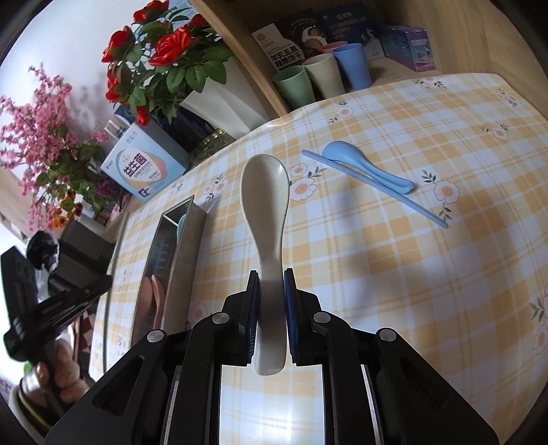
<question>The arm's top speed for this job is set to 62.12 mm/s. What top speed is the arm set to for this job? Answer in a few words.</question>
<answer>62.12 mm/s</answer>
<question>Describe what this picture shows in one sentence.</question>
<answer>A black gripper is over a table with a checked floral cloth, with a white spoon between its fingers, a blue spoon and a thin blue stick lying nearby, and cups, boxes and flowers around the edges.</answer>
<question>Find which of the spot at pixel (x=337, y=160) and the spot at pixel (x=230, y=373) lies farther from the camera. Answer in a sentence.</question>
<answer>Out of the spot at pixel (x=337, y=160) and the spot at pixel (x=230, y=373), the one further from the camera is the spot at pixel (x=337, y=160).</answer>
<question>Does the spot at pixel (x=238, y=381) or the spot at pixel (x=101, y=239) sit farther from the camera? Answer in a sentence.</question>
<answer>Between the spot at pixel (x=238, y=381) and the spot at pixel (x=101, y=239), the one lying at greater depth is the spot at pixel (x=101, y=239).</answer>
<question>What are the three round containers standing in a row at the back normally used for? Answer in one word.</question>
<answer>Drinking</answer>
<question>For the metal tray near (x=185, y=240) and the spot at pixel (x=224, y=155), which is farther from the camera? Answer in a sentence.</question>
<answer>In terms of distance to the camera, between the metal tray near (x=185, y=240) and the spot at pixel (x=224, y=155) the larger belongs to the spot at pixel (x=224, y=155).</answer>
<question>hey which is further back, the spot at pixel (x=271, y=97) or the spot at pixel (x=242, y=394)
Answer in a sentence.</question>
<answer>Of the pair the spot at pixel (x=271, y=97) and the spot at pixel (x=242, y=394), the one farther out is the spot at pixel (x=271, y=97).</answer>
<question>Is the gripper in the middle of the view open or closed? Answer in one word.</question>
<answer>Closed</answer>
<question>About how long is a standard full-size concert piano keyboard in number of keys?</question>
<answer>A standard full-size piano keyboard has 88 keys.</answer>
